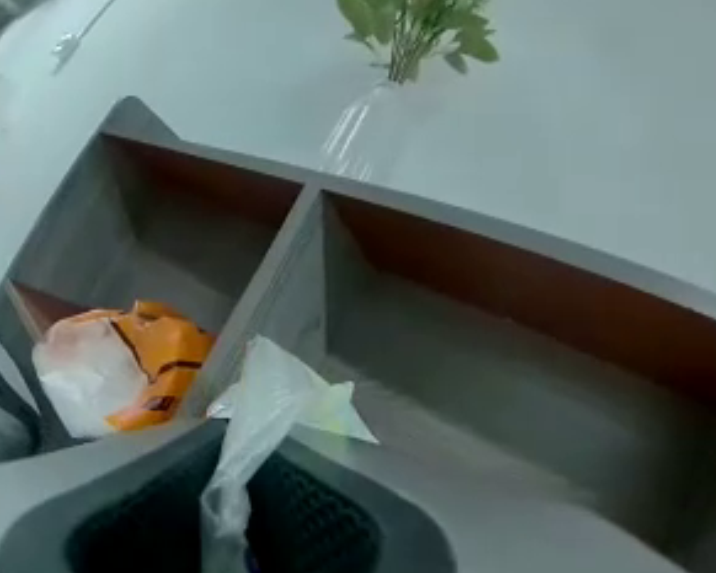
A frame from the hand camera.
the point at (x=358, y=55) range from camera	42.8 cm.
distance from camera to the point at (x=493, y=50)	31.1 cm.
measured depth of the point at (x=569, y=382)	26.3 cm.
the point at (x=239, y=55) farther than the point at (x=485, y=347) by	21.8 cm.
farther object (the point at (x=13, y=404) | the point at (x=453, y=52))	The point at (x=453, y=52).
